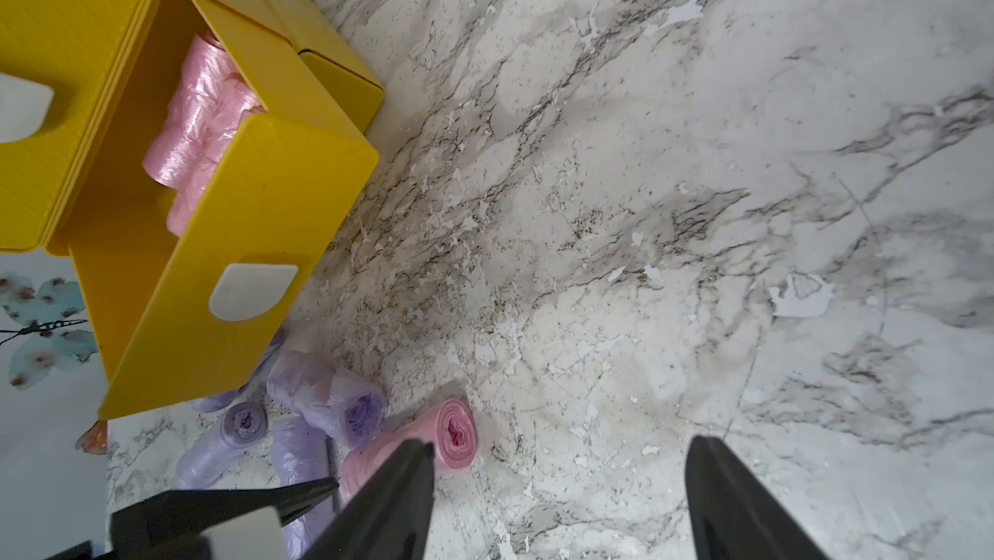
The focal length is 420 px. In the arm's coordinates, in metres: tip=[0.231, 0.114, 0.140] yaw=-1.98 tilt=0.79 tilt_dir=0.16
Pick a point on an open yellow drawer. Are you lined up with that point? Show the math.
Open yellow drawer: pixel (259, 219)
Spot straight below the gripper: (677, 380)
Gap right in the picture ≈ -0.172 m
Gap up in the picture ≈ 0.070 m
Picture right, in the arm's axes = (cos(yaw), sin(yaw)) = (cos(-1.98), sin(-1.98)) = (-0.398, -0.917)
Picture up, in the arm's axes = (-sin(yaw), cos(yaw)) = (0.917, -0.398)
Move = gap right × picture right + gap up × picture up = -0.172 × (-0.398, -0.917) + 0.070 × (0.917, -0.398) = (0.133, 0.130) m
Target = tip + move = (0.231, 0.114) + (0.133, 0.130) = (0.364, 0.244) m
Distance to move = √(0.133² + 0.130²) = 0.186 m
Lined up (within 0.02 m)? 0.186 ≥ 0.02, so no
